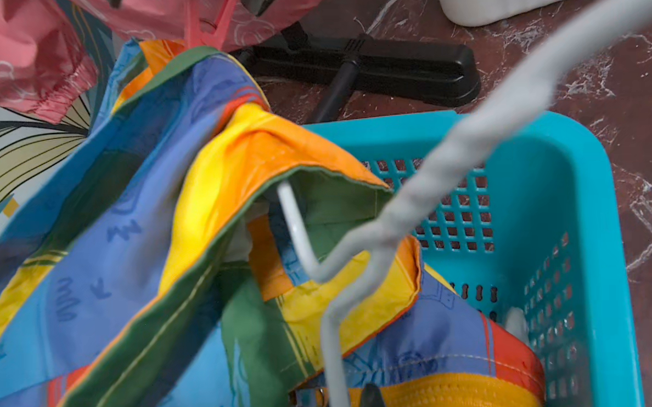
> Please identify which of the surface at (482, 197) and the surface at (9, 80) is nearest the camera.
The surface at (482, 197).
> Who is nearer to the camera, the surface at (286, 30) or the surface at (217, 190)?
The surface at (217, 190).
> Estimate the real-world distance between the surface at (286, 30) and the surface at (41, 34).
Around 22.4 cm.
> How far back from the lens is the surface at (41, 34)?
Around 35.7 cm.
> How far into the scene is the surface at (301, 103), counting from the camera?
Around 41.3 cm.
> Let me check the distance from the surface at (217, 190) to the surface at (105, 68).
Around 43.3 cm.
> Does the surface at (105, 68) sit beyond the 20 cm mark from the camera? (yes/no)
Yes.
